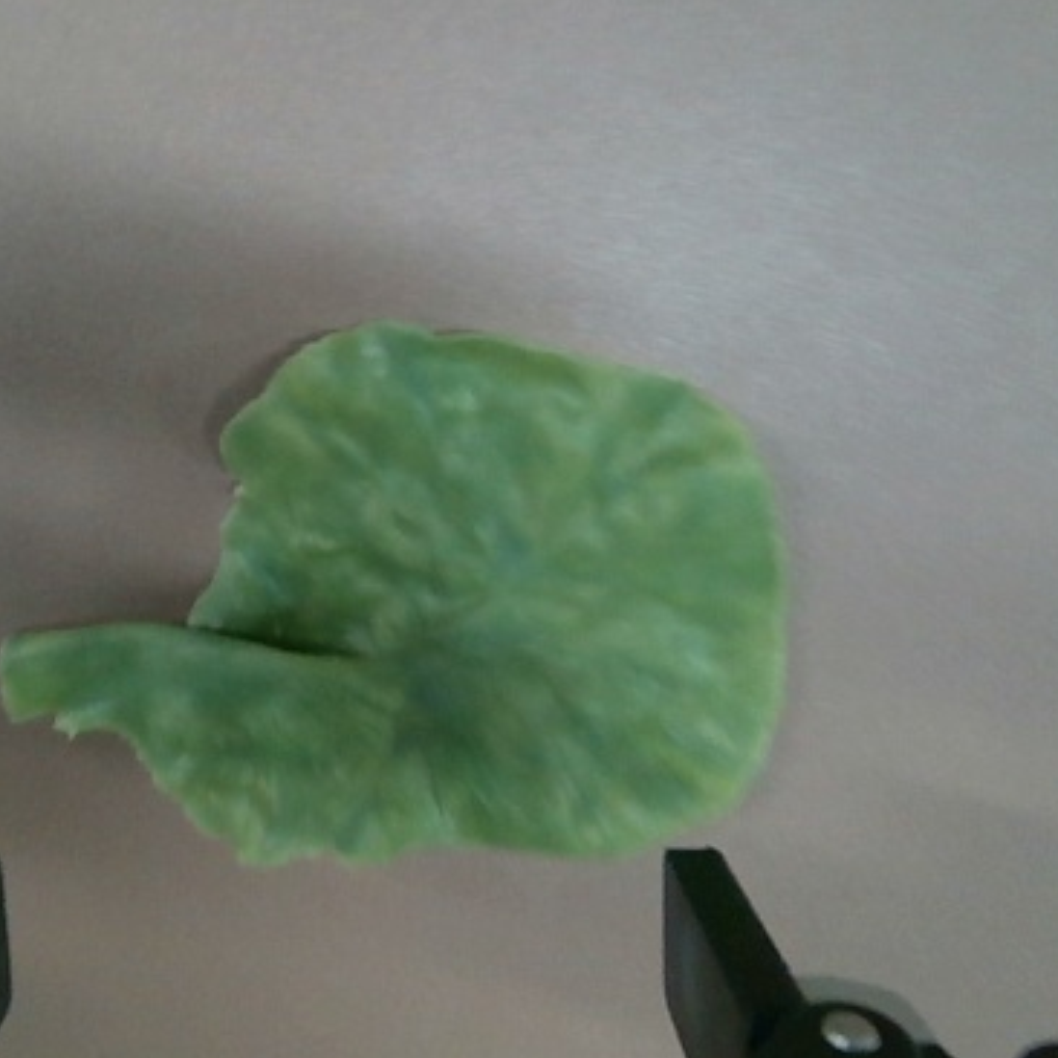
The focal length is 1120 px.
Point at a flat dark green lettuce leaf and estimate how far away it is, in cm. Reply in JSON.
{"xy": [449, 608], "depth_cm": 21.3}
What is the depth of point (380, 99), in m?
0.20
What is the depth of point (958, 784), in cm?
22.0
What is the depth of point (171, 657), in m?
0.21
